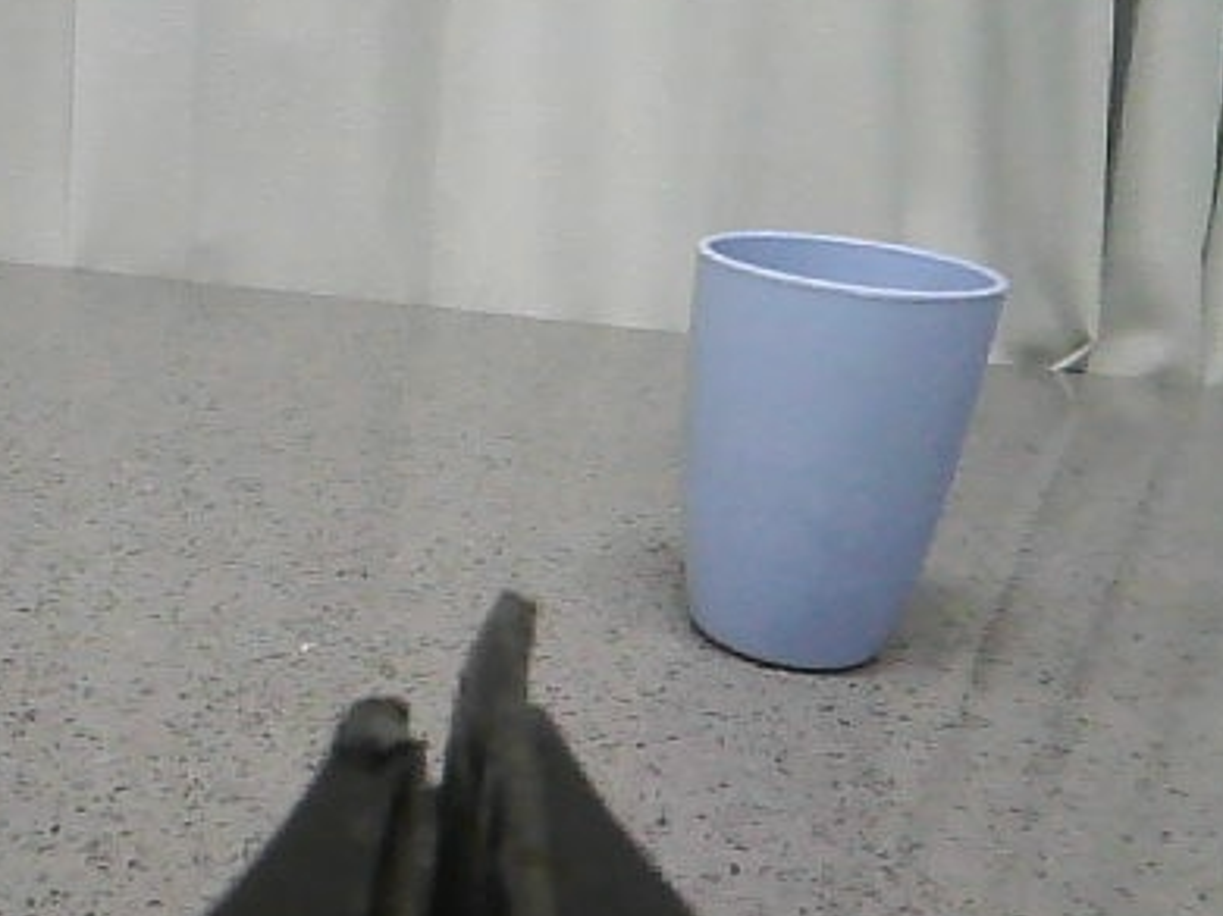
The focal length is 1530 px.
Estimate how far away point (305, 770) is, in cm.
33.5
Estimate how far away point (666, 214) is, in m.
0.778
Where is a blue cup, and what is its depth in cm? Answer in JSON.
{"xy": [838, 440], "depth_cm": 37.8}
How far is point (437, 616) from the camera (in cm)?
42.2
